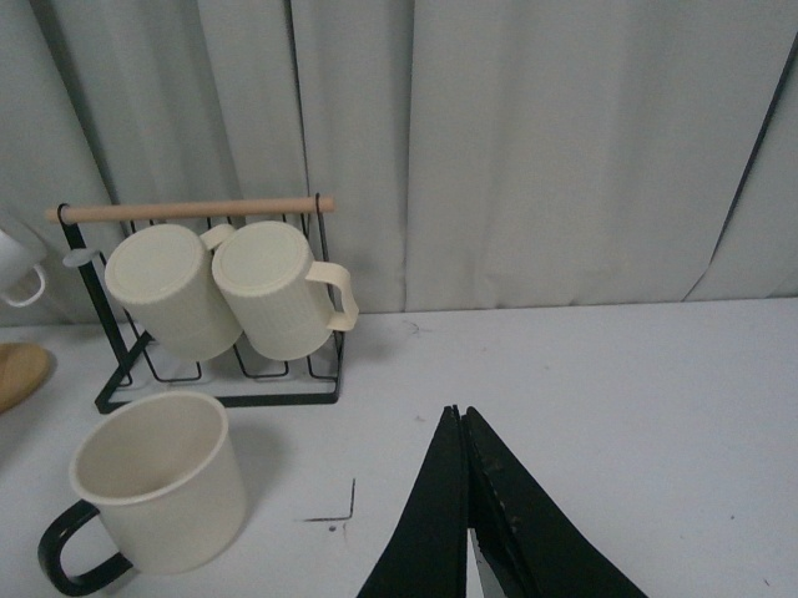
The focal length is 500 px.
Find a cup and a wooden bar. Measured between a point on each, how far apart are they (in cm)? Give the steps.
Cup: at (158, 277), depth ~ 36.3 cm
Wooden bar: at (287, 204), depth ~ 42.7 cm
Difference in the image plane ~ 10.4 cm
Depth difference = 42.7 - 36.3 = 6.4 cm
Distance = sqrt(difference in the image plane**2 + depth difference**2) = sqrt(10.4**2 + 6.4**2) = 12.2 cm
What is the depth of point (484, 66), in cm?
41.2
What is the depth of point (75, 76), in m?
0.428
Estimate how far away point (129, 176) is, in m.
0.480
